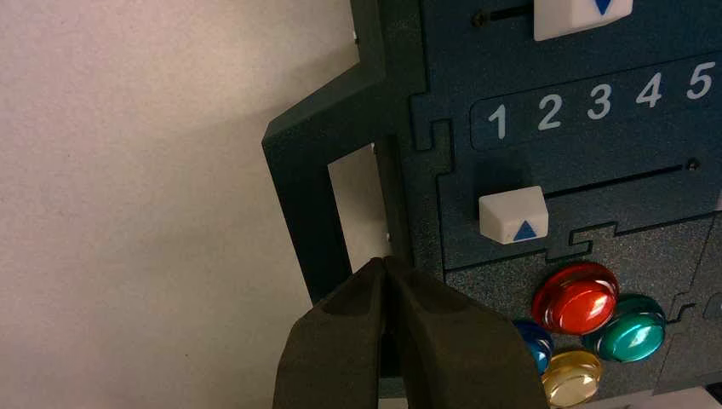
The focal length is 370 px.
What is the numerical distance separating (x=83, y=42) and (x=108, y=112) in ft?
0.104

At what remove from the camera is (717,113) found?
0.113 metres

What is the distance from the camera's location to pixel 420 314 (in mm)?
89

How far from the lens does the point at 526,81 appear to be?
0.101 m

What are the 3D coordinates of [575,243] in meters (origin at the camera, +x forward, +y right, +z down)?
(0.130, 0.077, 0.013)

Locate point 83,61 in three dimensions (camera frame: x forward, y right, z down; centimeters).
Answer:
(16.7, -12.6, -6.6)

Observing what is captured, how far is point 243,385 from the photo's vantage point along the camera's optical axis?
27.4 centimetres

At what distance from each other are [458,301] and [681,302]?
0.124m

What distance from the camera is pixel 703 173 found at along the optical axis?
0.123 metres

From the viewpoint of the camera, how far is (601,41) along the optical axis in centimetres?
9.8

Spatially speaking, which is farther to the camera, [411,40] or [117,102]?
[117,102]

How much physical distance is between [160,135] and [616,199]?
201 millimetres

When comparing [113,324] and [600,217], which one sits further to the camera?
[113,324]

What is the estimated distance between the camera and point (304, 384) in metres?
0.068

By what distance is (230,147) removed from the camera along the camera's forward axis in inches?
7.57

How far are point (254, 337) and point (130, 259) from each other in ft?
0.307

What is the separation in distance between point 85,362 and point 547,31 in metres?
0.317

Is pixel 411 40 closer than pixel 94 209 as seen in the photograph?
Yes

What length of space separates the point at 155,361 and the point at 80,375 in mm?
53

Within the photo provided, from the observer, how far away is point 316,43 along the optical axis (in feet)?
0.569

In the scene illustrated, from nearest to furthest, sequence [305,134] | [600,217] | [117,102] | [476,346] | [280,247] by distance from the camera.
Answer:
[476,346], [305,134], [600,217], [117,102], [280,247]

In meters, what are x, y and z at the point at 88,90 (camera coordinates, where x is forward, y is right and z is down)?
(0.173, -0.128, -0.054)

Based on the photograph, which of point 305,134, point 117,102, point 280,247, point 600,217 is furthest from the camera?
point 280,247
